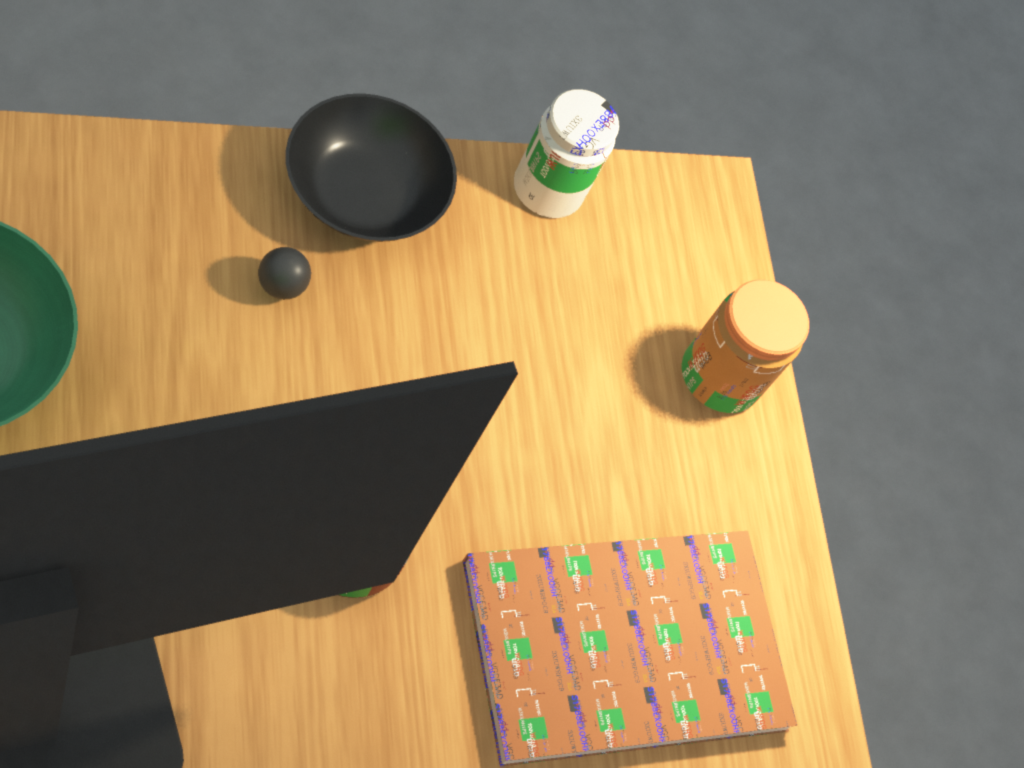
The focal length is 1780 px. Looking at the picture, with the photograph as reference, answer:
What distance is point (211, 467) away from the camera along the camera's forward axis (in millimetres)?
951

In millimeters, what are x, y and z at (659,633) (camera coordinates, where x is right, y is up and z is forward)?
(115, -195, 1386)

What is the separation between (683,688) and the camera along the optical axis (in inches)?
53.97

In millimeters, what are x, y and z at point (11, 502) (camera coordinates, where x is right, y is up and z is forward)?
(-256, -61, 907)

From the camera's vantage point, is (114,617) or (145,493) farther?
(114,617)

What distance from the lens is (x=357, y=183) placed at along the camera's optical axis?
151.6 cm

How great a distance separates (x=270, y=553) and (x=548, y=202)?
1.740 ft

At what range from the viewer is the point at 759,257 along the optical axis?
160.1 cm

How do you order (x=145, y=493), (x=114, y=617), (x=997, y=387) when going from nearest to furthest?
(x=145, y=493) → (x=114, y=617) → (x=997, y=387)

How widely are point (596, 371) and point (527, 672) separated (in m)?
0.284

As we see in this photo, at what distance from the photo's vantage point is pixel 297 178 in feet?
4.844

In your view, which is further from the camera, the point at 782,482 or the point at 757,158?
the point at 757,158

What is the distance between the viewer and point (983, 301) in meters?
2.622

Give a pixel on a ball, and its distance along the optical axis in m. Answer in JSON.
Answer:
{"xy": [284, 273], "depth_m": 1.415}

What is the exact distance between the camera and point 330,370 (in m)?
1.432

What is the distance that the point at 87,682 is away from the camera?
1.257 meters

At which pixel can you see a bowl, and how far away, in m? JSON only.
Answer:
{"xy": [371, 167], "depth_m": 1.527}

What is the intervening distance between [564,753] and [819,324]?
1315 mm

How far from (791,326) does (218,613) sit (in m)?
0.531
